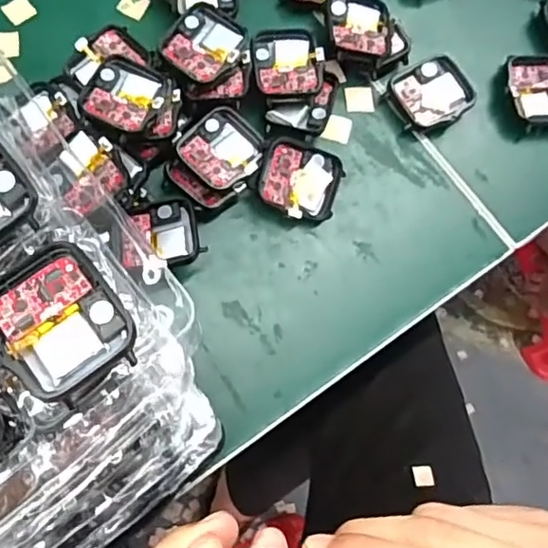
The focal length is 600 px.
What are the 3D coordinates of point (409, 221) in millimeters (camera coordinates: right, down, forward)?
(72, -28, 344)

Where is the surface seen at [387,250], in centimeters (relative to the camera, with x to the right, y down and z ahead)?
(6.0, -1.2, 33.7)

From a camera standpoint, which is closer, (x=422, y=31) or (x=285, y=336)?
(x=285, y=336)

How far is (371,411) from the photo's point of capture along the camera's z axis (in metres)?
0.551

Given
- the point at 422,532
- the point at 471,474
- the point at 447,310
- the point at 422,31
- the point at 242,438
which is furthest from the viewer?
the point at 447,310

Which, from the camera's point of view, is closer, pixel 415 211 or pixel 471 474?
pixel 415 211

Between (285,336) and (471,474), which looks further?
(471,474)

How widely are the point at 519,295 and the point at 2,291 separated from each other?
113.2 centimetres

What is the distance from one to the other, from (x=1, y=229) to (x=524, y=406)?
111.1cm

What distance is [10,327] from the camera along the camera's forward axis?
172 mm

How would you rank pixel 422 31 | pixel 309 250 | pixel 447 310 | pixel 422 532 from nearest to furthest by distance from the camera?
pixel 422 532
pixel 309 250
pixel 422 31
pixel 447 310

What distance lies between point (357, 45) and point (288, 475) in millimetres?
586

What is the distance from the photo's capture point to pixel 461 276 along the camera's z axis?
1.114 ft

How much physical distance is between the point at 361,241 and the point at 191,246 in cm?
9.8

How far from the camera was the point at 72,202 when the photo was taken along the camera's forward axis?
285mm

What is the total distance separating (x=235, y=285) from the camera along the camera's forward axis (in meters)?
0.318

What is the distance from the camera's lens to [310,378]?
12.26 inches

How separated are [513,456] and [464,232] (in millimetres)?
856

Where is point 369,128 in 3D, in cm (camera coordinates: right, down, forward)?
(5.2, -8.2, 35.4)

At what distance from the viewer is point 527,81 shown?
37.2cm

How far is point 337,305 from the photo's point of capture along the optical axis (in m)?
0.324

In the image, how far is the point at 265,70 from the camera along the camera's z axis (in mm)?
334

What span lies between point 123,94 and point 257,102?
0.237 ft
